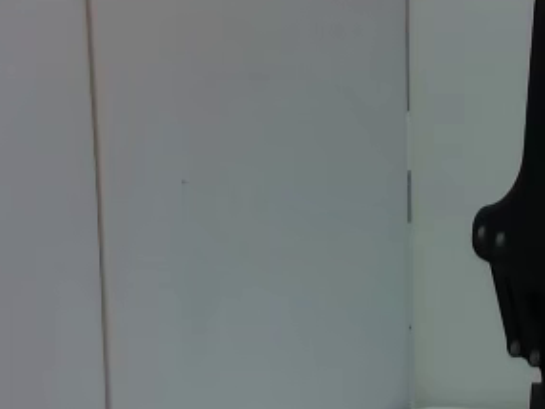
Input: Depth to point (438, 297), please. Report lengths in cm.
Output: about 97 centimetres
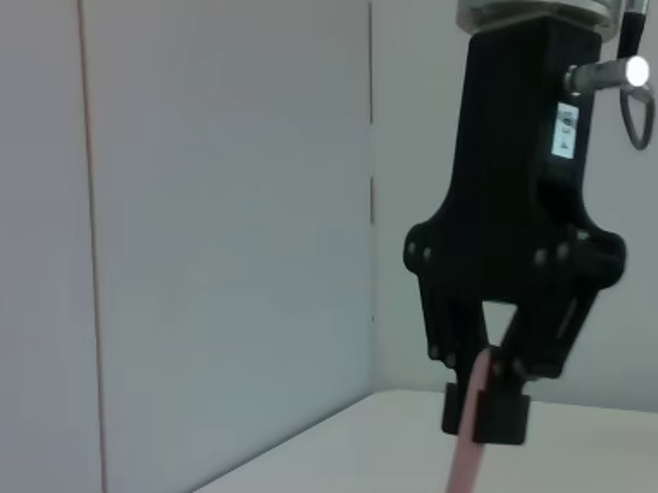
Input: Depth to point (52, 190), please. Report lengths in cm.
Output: about 60 centimetres
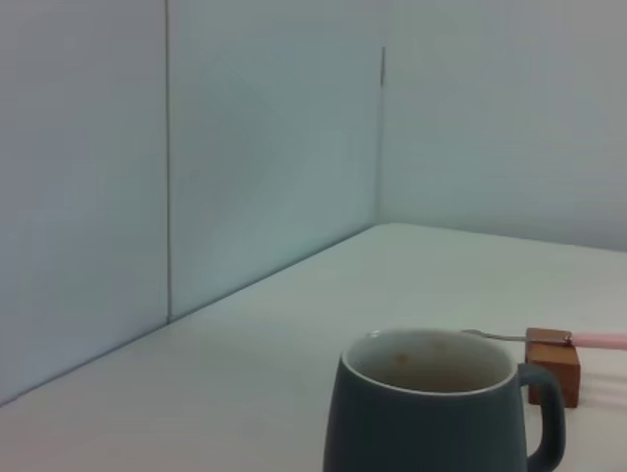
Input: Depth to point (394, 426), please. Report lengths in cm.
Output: about 37 centimetres
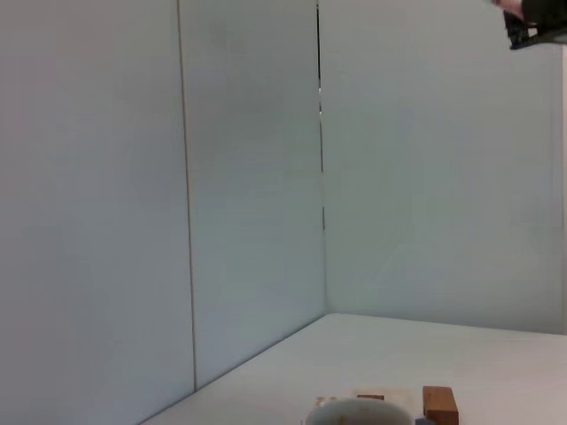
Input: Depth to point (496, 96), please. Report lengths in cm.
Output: about 86 centimetres
